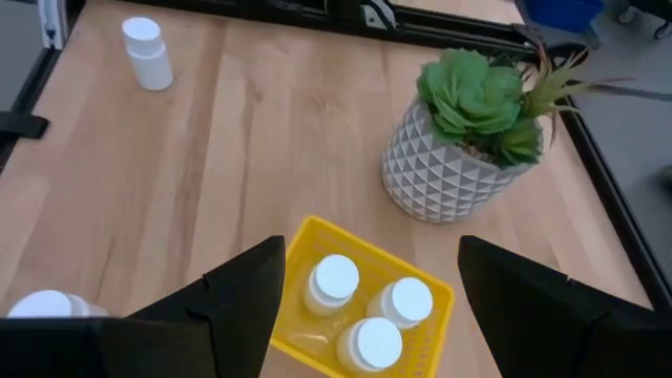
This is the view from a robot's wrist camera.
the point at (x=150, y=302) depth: 298 mm
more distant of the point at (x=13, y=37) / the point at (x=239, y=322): the point at (x=13, y=37)
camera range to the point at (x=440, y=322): 298 mm
